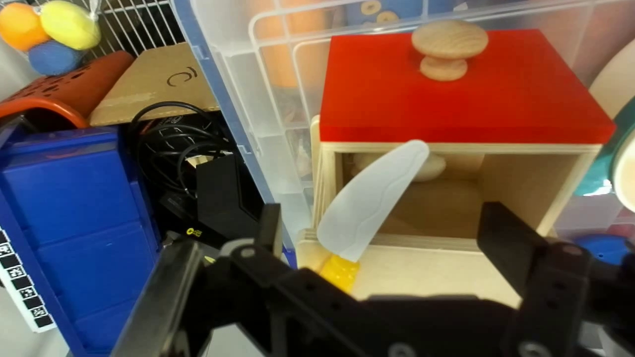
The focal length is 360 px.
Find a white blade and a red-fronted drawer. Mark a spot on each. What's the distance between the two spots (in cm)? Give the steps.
White blade: at (370, 203), depth: about 15.8 cm
Red-fronted drawer: at (437, 108), depth: about 15.6 cm
Difference in the image plane: about 4.9 cm
Depth difference = 15.8 - 15.6 = 0.2 cm
Total distance = sqrt(difference in the image plane^2 + depth difference^2) = sqrt(4.9^2 + 0.2^2) = 4.9 cm
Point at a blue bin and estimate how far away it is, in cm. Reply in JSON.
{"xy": [74, 184], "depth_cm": 41.4}
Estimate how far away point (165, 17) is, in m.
0.607
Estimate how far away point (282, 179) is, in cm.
33.2
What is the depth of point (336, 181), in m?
0.175
